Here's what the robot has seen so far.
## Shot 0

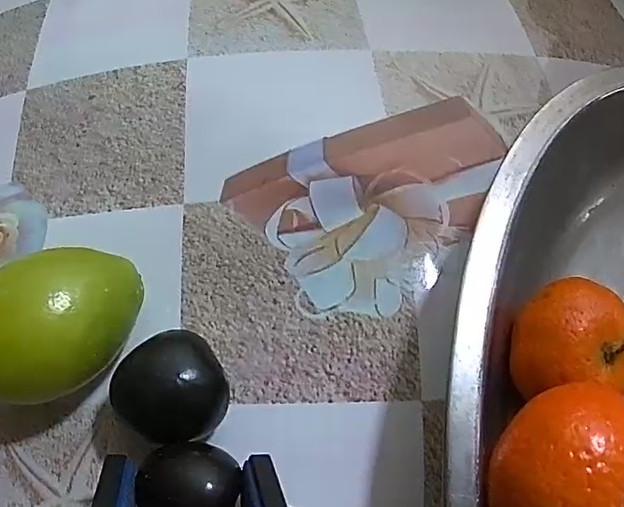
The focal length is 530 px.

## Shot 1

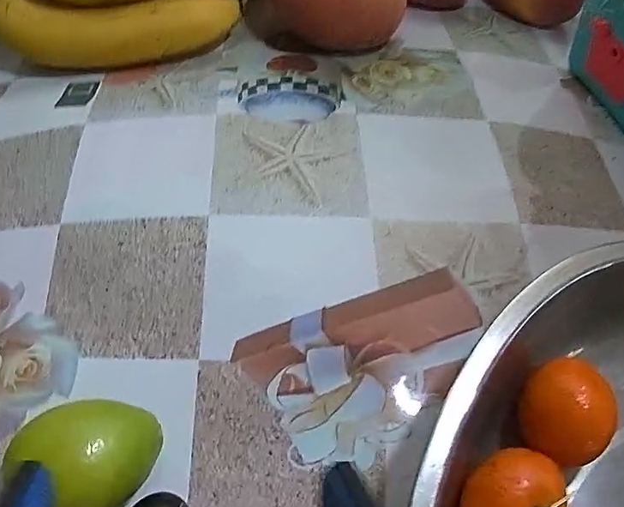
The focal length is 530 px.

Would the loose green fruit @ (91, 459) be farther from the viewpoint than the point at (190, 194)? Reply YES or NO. NO.
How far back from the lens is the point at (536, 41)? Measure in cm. 30.3 centimetres.
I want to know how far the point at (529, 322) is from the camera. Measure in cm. 16.2 centimetres.
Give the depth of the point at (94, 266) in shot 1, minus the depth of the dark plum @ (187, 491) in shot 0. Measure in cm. 9.7 centimetres.
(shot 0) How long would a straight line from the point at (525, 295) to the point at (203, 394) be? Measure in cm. 8.7 centimetres.
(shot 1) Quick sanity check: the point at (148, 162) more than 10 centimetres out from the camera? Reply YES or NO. YES.
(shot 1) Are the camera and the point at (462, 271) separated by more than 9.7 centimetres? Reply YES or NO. YES.
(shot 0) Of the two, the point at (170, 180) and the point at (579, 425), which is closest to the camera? The point at (579, 425).
